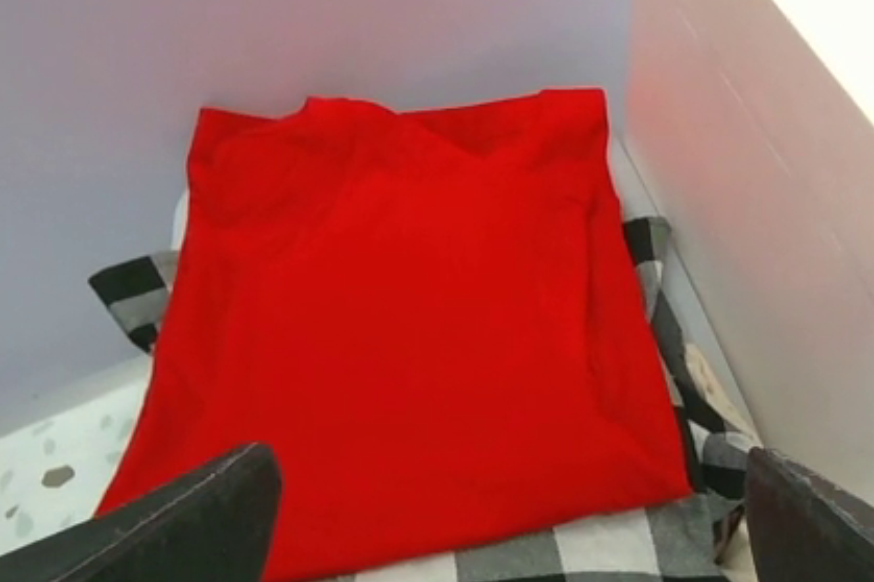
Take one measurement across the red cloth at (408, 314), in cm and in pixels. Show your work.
True size ~ 23.8 cm
Endpoints: (152, 366), (633, 270)
Size in pixels = sqrt((633 - 152)**2 + (366 - 270)**2) = 490 px
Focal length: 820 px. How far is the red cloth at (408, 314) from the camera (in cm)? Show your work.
Depth = focal length * true size / size in pixels = 820 * 23.8 / 490 = 39.8 cm
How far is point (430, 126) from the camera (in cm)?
49.3
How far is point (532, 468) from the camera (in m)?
0.317
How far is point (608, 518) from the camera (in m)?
0.318
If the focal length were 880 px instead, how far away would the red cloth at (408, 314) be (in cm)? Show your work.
Depth = focal length * true size / size in pixels = 880 * 23.8 / 490 = 42.7 cm
